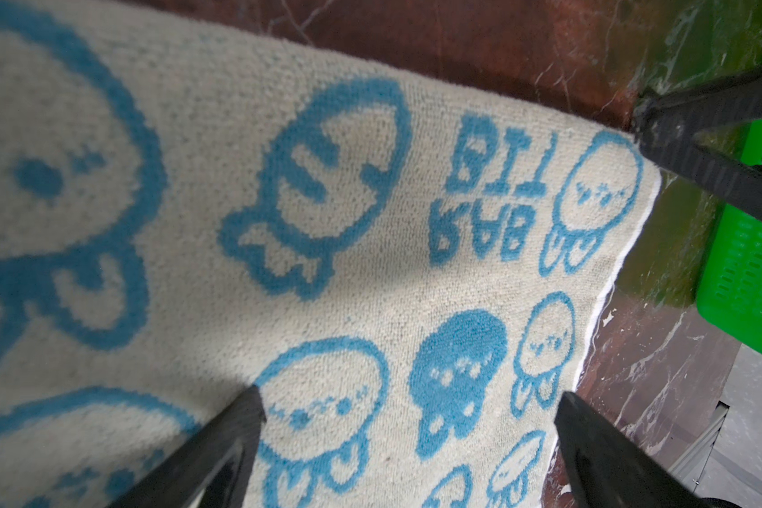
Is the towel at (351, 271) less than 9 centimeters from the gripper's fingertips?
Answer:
Yes
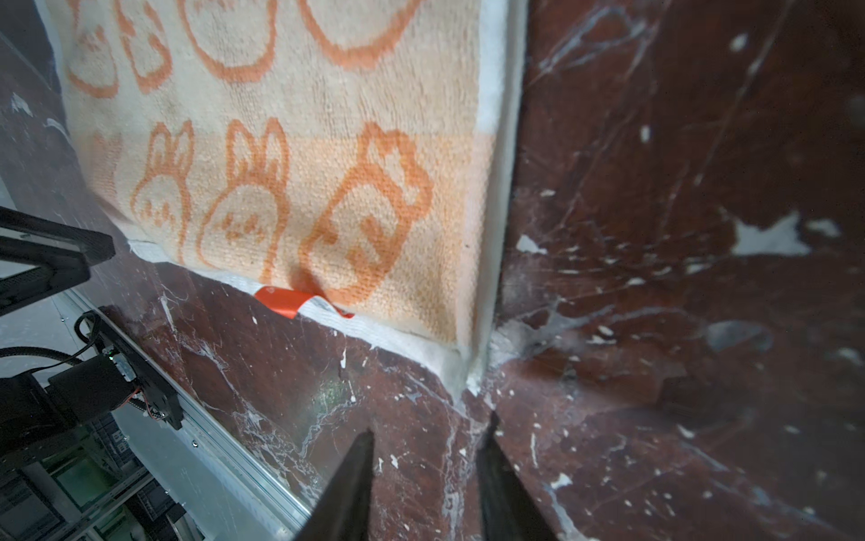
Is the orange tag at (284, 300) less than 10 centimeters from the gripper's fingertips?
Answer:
Yes
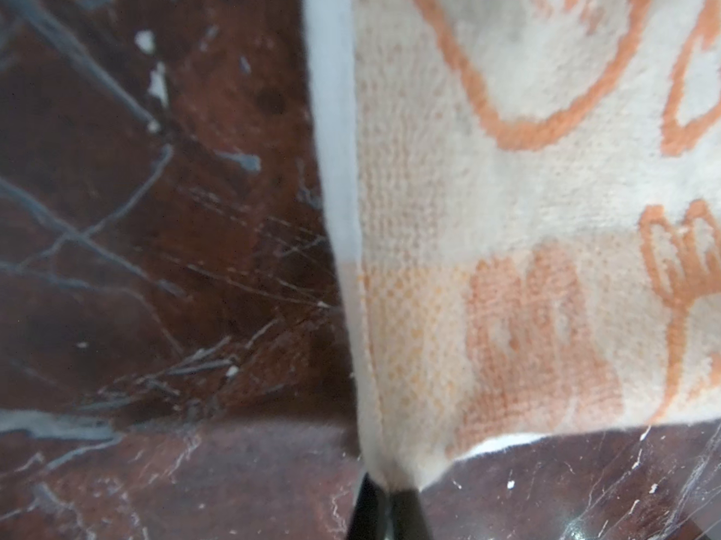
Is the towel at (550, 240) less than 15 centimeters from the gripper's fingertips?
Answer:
Yes
